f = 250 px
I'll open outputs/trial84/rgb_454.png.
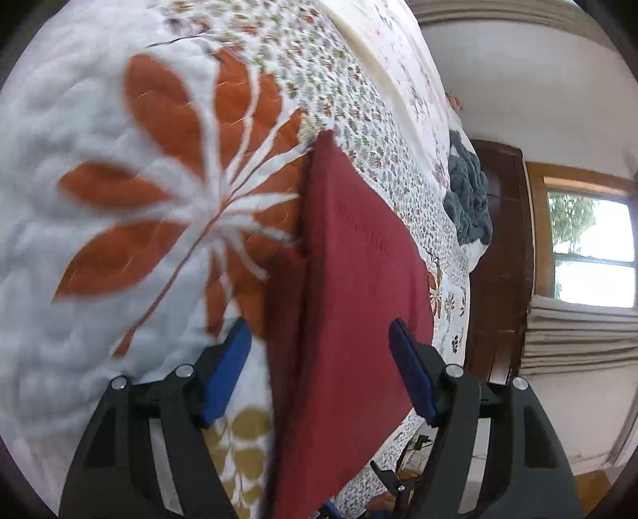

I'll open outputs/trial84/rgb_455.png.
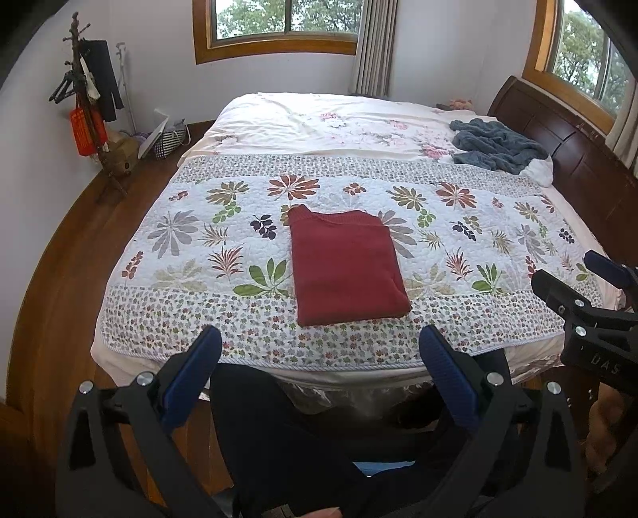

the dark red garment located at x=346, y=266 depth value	55.5 cm
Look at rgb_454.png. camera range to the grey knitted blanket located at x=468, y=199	92.0 cm
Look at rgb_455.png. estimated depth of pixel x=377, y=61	146.6 cm
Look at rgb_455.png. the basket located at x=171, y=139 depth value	173.7 cm
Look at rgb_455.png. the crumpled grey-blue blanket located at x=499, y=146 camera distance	97.9 cm
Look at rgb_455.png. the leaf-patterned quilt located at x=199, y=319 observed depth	44.7 cm
